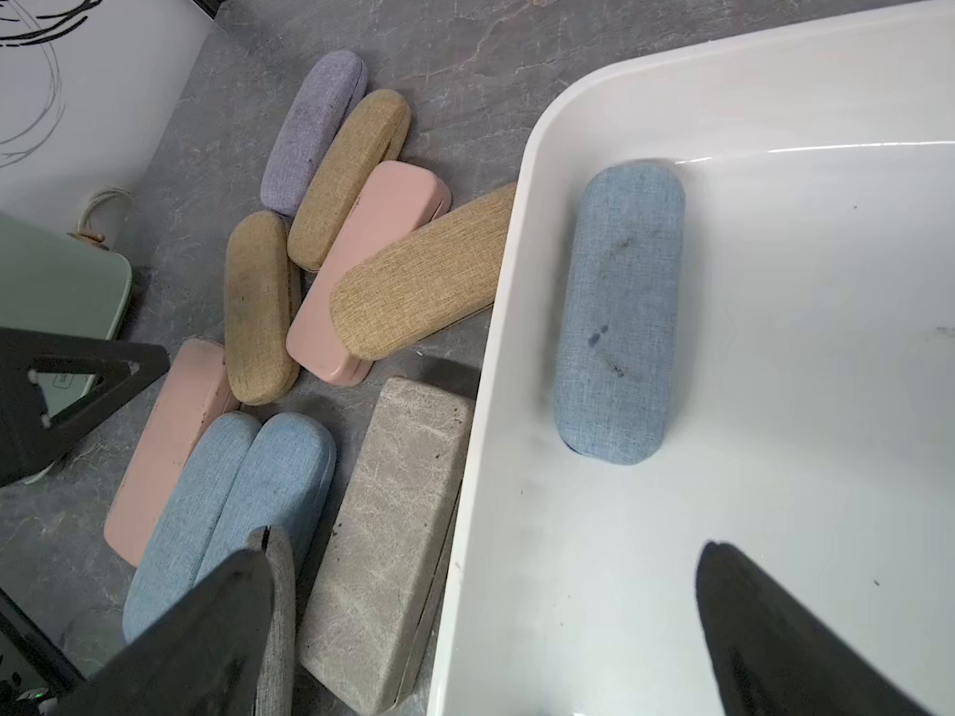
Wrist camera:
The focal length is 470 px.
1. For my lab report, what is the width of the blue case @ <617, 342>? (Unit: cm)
Somewhere near 5.7 centimeters.
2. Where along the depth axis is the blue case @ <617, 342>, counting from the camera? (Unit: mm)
I'd say 243 millimeters.
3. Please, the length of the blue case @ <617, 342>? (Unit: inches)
It's 6.1 inches long.
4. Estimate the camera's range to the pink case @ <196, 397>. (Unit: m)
I'd say 0.383 meters.
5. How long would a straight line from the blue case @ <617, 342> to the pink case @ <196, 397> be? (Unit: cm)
I'd say 33.8 centimeters.
